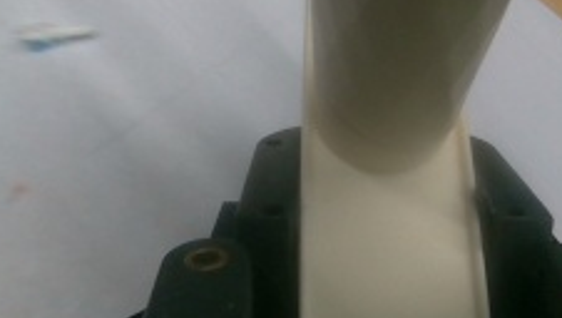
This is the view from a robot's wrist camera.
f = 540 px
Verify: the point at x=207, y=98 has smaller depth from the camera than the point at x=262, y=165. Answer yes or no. No
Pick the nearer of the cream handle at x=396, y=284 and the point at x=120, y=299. cream handle at x=396, y=284
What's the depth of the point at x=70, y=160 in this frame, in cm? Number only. 18.8
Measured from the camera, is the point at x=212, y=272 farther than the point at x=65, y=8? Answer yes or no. No
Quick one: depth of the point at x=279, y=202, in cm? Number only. 8.4
